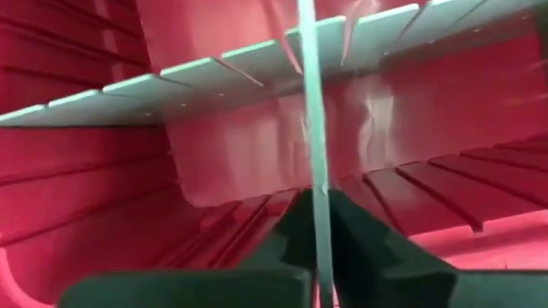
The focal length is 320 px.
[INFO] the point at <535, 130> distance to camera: 25.1 centimetres
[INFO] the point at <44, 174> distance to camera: 18.4 centimetres
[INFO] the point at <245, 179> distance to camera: 29.7 centimetres
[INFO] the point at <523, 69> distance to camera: 25.1 centimetres
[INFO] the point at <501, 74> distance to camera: 25.5 centimetres
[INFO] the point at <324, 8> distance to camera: 28.1 centimetres
